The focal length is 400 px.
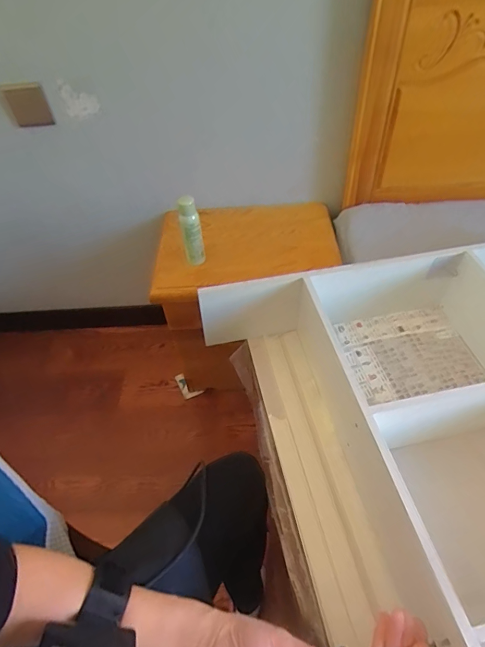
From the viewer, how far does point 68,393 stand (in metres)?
1.242

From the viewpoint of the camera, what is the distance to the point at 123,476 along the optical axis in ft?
3.531

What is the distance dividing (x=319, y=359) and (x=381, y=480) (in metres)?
0.232

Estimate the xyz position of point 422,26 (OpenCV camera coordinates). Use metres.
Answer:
(0.344, -0.566, 0.766)

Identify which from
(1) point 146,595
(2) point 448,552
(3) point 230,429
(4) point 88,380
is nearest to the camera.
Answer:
(1) point 146,595

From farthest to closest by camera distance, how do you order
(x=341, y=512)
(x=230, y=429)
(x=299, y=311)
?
(x=230, y=429) → (x=299, y=311) → (x=341, y=512)

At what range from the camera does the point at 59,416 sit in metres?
1.190

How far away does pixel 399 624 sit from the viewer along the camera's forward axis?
0.395 metres

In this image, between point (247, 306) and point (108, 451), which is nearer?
point (247, 306)

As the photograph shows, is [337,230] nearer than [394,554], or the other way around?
[394,554]

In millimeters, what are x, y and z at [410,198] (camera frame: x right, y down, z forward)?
(446, -334, 1068)

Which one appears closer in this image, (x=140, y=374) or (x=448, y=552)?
(x=448, y=552)

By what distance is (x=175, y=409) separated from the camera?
3.953ft

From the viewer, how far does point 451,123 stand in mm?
933

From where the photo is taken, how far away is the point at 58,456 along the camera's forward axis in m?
1.102

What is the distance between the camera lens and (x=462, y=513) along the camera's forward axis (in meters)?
0.559

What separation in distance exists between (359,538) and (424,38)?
90.6 cm

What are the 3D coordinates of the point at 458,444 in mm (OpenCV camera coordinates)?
(337, 189, 626)

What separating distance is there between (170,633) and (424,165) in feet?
3.508

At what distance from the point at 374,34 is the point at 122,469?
45.50 inches

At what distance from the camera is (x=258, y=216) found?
1059 millimetres

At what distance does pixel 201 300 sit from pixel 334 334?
27.2 cm

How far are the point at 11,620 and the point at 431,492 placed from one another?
519 millimetres
